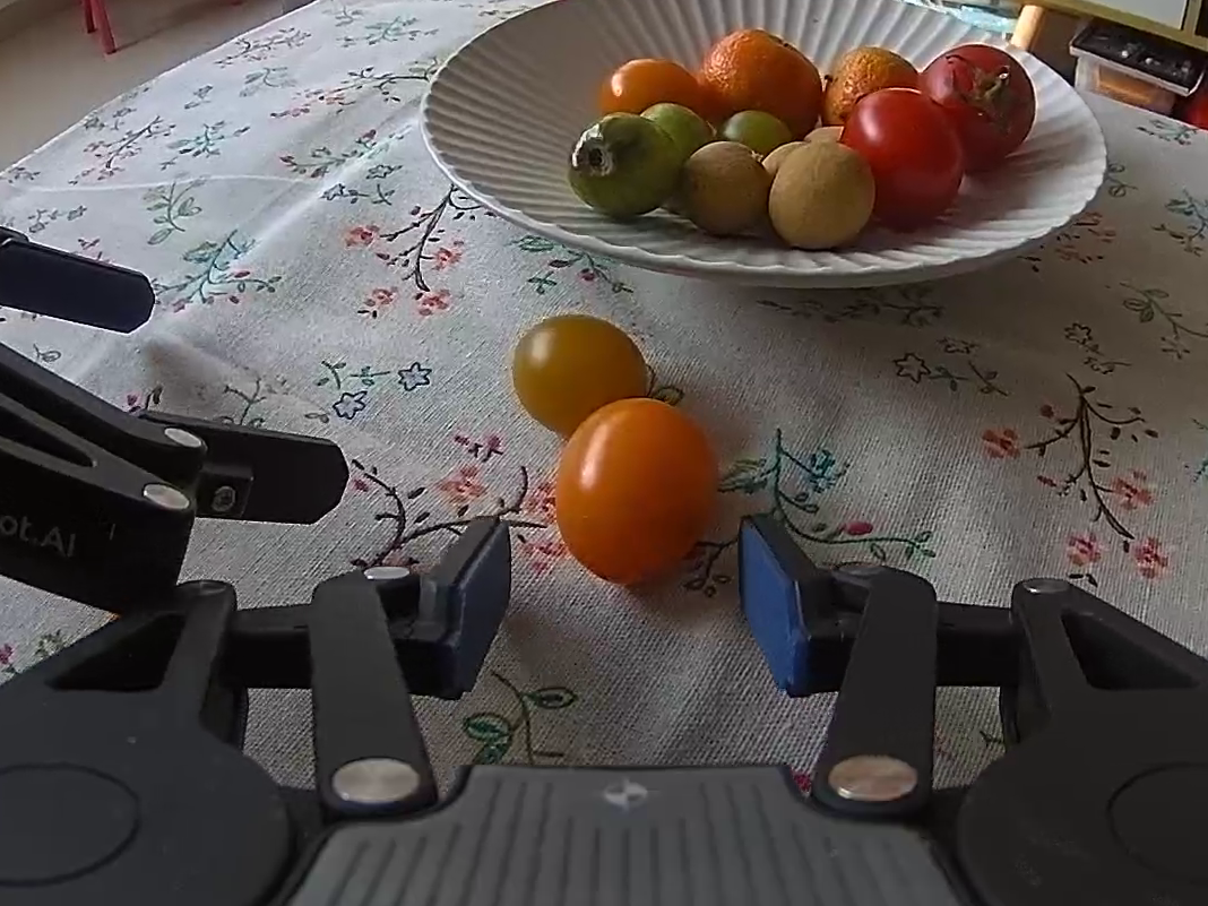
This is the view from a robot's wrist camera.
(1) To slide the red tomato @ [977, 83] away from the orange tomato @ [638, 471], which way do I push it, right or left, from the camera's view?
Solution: right
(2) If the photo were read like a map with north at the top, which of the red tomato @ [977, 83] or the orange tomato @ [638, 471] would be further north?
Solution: the red tomato
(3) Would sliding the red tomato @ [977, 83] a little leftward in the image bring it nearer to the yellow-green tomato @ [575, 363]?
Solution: yes
